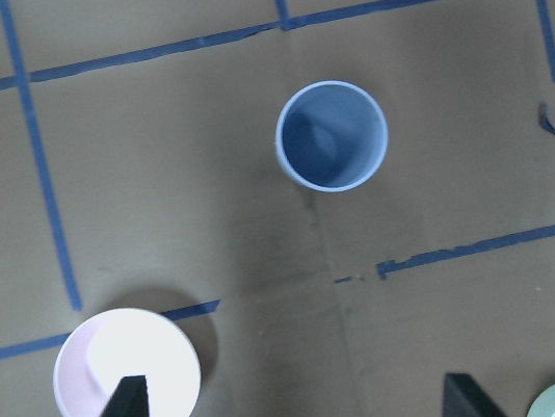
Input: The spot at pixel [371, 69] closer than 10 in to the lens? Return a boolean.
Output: False
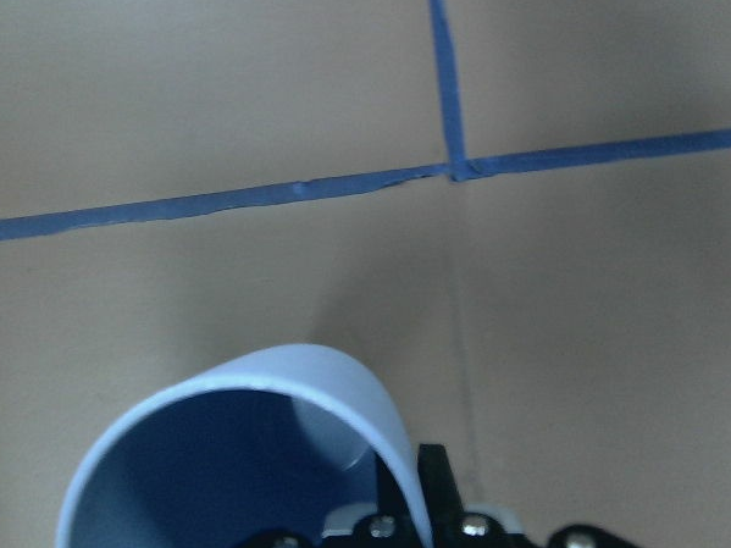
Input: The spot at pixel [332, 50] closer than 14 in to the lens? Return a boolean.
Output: True
